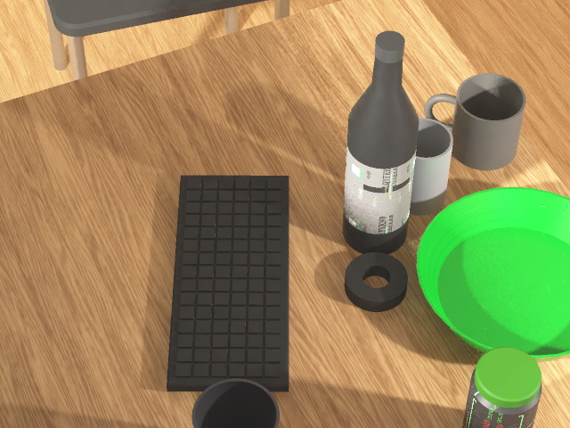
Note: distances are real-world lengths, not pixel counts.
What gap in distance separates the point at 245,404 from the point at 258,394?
0.086 ft

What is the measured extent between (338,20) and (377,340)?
522 millimetres

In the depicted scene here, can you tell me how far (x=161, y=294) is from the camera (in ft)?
5.34

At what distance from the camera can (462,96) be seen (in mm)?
1745

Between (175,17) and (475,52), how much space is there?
33.05 inches

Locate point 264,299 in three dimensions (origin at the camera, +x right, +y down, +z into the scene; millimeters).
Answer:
(-22, 95, 1606)

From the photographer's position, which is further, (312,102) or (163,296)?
(312,102)

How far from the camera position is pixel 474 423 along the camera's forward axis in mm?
1435

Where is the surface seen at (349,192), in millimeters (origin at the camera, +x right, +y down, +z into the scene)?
(72, -24, 1608)

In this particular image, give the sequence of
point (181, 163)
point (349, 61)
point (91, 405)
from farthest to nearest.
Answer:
1. point (349, 61)
2. point (181, 163)
3. point (91, 405)

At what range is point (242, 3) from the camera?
255.9 cm

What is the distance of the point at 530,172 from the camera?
1749mm

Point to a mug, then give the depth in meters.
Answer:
(478, 134), 1.706 meters

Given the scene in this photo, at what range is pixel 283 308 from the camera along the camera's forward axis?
159.8 centimetres

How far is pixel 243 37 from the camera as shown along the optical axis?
1.90 m

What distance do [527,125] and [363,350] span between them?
1.50 meters

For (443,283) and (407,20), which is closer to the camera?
(443,283)

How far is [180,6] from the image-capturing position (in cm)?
252.7

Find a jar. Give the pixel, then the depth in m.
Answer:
[503,390], 1.388 m
